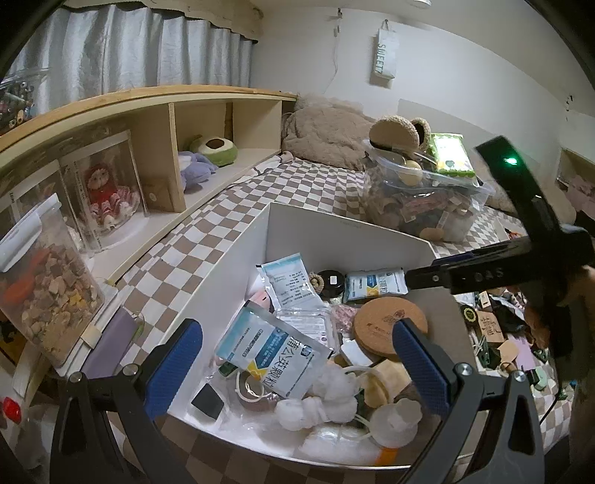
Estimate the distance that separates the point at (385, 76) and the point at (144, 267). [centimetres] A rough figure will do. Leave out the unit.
126
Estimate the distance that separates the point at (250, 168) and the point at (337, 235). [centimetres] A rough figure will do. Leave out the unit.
52
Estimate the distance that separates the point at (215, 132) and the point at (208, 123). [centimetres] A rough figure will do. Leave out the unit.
8
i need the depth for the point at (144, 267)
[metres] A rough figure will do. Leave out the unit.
0.33
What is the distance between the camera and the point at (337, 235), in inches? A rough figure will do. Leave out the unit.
13
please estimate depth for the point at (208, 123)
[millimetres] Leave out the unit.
760
